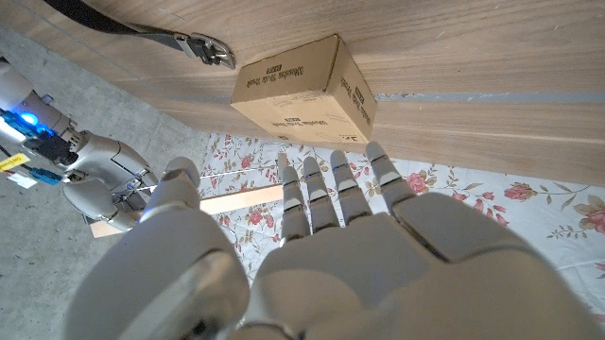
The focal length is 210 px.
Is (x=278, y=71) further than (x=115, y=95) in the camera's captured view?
No

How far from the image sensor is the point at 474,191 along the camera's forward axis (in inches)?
18.33

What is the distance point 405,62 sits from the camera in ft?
0.860

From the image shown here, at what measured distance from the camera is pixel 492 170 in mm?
451

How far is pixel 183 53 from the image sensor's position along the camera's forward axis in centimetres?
40.6

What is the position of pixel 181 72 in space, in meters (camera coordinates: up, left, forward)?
(0.222, 0.274, 0.494)

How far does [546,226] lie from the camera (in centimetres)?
40.2

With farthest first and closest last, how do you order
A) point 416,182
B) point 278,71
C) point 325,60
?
point 416,182 > point 278,71 > point 325,60

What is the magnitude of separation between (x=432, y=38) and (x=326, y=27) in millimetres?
115

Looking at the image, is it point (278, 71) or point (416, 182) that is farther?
point (416, 182)

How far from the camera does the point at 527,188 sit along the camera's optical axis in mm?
426

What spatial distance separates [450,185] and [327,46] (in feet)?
1.394

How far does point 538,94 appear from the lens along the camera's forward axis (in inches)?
9.50

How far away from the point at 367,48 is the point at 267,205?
22.00 inches

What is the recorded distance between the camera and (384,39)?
0.791ft

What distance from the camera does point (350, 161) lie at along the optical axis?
2.042ft

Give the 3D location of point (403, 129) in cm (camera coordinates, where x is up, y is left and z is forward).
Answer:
(8.3, -20.9, 41.8)

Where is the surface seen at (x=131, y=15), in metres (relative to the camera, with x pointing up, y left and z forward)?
(0.253, 0.286, 0.363)

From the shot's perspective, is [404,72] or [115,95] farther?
[115,95]

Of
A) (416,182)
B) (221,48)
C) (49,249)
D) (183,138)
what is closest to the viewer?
(221,48)

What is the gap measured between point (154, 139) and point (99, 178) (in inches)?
23.82

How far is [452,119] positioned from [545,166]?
204 mm

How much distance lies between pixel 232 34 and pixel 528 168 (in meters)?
0.569
